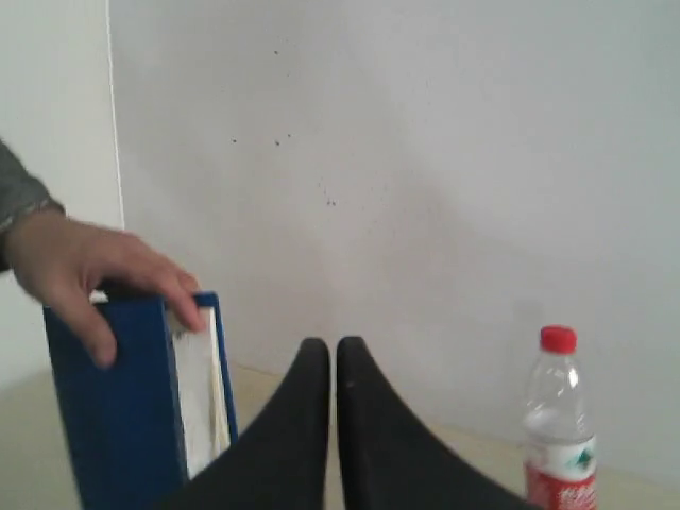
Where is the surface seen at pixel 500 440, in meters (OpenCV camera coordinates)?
(0.222, 0.283, 0.720)

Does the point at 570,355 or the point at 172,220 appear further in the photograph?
the point at 172,220

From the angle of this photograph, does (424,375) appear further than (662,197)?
Yes

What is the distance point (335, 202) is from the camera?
0.81 metres

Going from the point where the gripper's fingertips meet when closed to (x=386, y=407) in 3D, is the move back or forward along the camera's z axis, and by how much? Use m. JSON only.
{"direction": "back", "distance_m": 0.035}

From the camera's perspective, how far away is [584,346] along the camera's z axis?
0.64 meters

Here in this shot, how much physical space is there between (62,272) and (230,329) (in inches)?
26.44

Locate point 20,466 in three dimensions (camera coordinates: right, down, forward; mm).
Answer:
(-424, 312, 705)

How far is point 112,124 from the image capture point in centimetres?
106.8

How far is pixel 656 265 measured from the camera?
0.58m

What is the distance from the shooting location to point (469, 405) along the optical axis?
2.431ft

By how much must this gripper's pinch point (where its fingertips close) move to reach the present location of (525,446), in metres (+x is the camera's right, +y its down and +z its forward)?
(0.190, 0.184, 0.414)

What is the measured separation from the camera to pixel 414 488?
6.3 cm

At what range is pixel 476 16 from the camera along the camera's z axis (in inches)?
25.33

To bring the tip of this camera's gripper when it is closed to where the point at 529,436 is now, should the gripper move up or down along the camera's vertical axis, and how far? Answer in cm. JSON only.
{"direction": "down", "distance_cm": 16.9}

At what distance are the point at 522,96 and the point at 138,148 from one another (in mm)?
757

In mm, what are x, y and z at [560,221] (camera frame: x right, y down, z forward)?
(264, -14, 626)

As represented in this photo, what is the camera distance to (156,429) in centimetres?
36.6

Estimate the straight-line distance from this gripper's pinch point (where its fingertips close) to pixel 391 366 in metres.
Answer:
0.71

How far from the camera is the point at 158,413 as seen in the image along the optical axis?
36.6 centimetres

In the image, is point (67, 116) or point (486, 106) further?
point (67, 116)

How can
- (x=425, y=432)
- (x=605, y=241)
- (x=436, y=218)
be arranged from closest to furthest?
(x=425, y=432) < (x=605, y=241) < (x=436, y=218)

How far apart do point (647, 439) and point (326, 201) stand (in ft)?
1.70

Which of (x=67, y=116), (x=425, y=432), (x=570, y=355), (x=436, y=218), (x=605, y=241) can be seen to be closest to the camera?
(x=425, y=432)

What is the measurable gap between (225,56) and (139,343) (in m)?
0.65

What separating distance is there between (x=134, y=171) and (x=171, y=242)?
171 mm

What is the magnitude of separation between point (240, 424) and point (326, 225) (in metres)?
0.33
